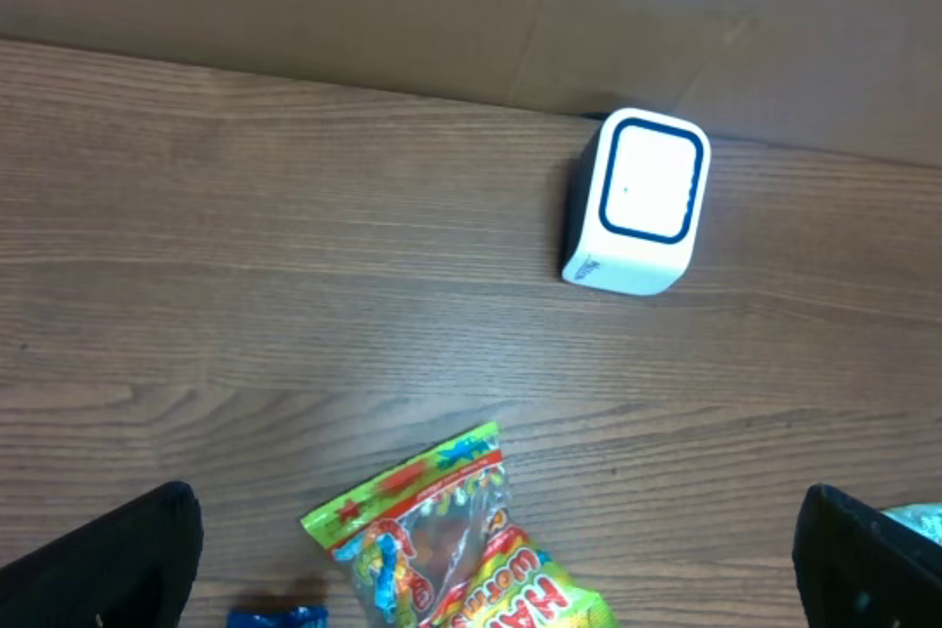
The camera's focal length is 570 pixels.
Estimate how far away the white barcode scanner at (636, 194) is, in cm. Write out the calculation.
Real size ≈ 13.5 cm
Endpoints: (617, 290), (652, 114)
Size in pixels = √((652 − 617)² + (290 − 114)²) = 179 px
Depth = focal length × real size / size in pixels = 570 × 13.5 / 179 = 43.0 cm
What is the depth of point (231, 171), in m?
0.430
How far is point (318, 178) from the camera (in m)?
0.443
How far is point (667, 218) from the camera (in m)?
0.421
